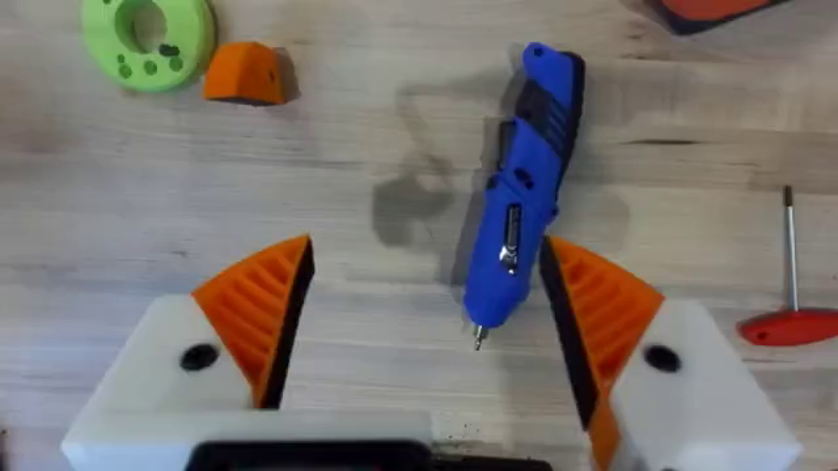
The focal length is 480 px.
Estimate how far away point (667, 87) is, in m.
0.350
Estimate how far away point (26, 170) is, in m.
0.380
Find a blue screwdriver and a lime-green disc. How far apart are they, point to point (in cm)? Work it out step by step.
Blue screwdriver: pixel (530, 196), depth ~ 33.0 cm
Lime-green disc: pixel (147, 38), depth ~ 35.4 cm
Gap in the image plane ~ 30.3 cm
Depth gap = 35.4 - 33.0 = 2.4 cm
Total distance = sqrt(gap in the image plane**2 + depth gap**2) = sqrt(30.3**2 + 2.4**2) = 30.4 cm
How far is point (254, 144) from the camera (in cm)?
37.0
